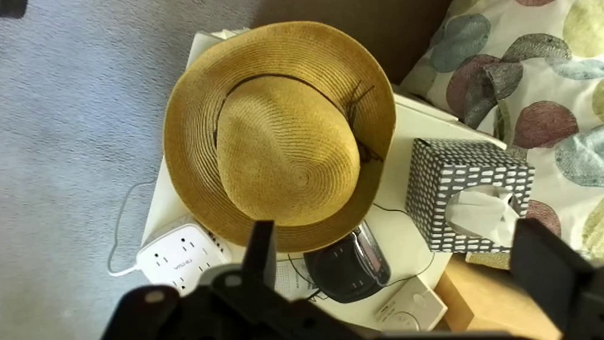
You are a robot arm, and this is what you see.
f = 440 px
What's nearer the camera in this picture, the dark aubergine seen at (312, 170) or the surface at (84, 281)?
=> This photo doesn't show any dark aubergine.
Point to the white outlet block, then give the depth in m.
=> (185, 255), 0.634 m
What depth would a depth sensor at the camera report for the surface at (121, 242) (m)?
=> Around 1.444 m
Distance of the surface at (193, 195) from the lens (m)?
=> Around 0.610 m
